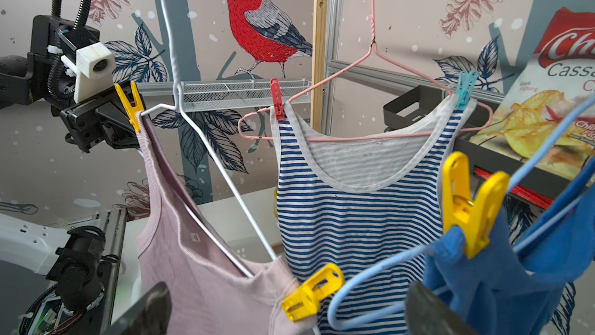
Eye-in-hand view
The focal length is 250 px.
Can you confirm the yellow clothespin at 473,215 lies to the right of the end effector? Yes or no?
Yes
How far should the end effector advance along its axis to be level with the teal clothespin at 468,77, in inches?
12.5 in
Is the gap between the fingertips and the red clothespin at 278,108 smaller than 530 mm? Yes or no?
Yes
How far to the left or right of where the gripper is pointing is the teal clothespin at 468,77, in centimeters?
Right: 26.6 cm
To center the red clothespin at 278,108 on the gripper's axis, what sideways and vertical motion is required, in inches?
Left: 0.5 in, down: 1.1 in
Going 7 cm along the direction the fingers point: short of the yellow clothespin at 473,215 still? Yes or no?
No
